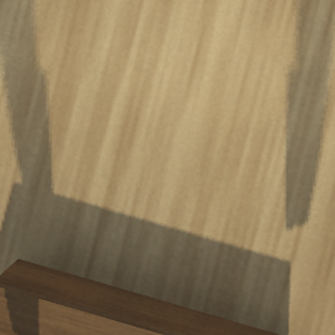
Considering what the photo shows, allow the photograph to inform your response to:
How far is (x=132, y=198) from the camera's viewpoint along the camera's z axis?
12.2 cm

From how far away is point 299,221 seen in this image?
0.402 ft

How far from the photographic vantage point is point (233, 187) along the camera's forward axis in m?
0.122

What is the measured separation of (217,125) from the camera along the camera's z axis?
0.394ft

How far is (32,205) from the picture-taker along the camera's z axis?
0.123m

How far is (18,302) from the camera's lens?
10.7 cm

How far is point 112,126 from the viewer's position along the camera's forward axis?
0.395 feet

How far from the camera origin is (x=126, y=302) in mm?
117
